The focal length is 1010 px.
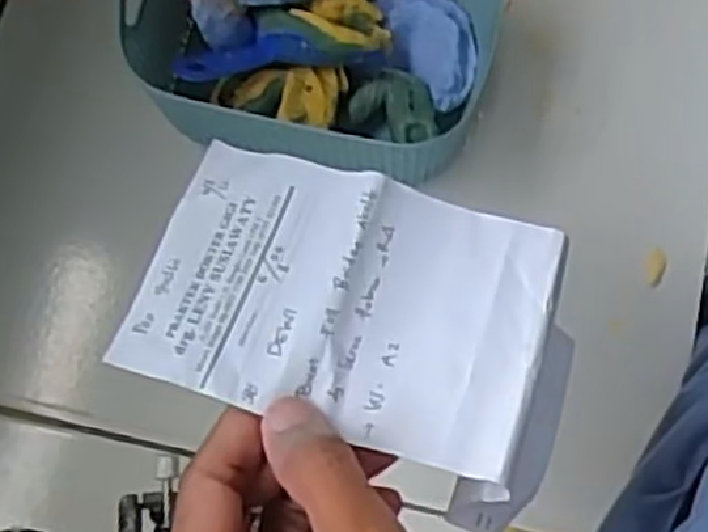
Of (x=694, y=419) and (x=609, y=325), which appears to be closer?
(x=694, y=419)

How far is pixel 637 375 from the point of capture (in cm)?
50.2

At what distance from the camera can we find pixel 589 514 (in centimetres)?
48.1

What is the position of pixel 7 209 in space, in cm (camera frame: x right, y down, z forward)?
(-24.4, -4.0, 72.9)

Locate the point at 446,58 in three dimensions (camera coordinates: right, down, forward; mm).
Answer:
(47, -106, 512)

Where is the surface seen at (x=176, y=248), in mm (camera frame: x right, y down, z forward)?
(-55, -6, 320)

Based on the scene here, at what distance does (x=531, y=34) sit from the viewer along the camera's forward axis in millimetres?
550

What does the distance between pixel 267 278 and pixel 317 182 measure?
0.036 meters

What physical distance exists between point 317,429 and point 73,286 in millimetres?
276

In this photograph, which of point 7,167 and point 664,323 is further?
point 7,167

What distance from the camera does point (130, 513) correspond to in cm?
42.4

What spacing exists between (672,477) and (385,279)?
174mm

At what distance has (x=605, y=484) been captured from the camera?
486mm

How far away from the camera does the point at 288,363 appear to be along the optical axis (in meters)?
0.299

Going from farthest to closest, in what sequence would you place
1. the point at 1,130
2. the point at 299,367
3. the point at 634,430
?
the point at 1,130, the point at 634,430, the point at 299,367

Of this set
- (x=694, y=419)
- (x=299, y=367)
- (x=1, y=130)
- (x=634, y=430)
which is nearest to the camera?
(x=299, y=367)

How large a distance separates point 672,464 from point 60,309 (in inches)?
11.95

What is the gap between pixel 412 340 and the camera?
307 millimetres

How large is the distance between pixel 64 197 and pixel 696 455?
0.496m

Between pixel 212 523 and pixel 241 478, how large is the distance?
0.64 inches

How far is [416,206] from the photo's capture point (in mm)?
319

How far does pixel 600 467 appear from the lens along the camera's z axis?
488 mm

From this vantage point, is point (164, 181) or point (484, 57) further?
point (164, 181)
